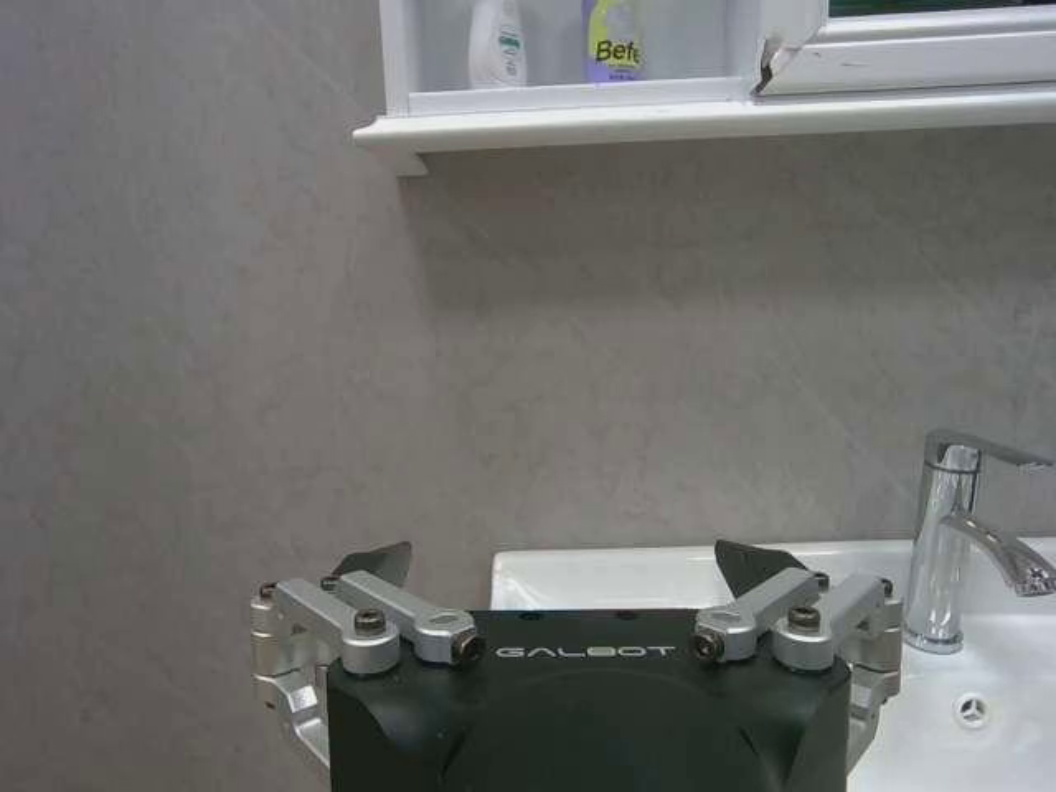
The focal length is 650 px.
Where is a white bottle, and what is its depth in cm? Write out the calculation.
Pixel: (497, 40)
Opposite edges: (469, 44), (523, 44)
Apparent span = 523 - 469 = 54 px
Physical span ~ 4.2 cm
Distance = focal length * physical span / apparent span = 650 * 4.2 / 54 = 50.6 cm
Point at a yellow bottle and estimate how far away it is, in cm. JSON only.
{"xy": [614, 40], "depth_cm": 49.6}
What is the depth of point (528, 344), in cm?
61.5
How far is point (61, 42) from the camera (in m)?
0.59
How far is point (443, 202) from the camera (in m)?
0.60
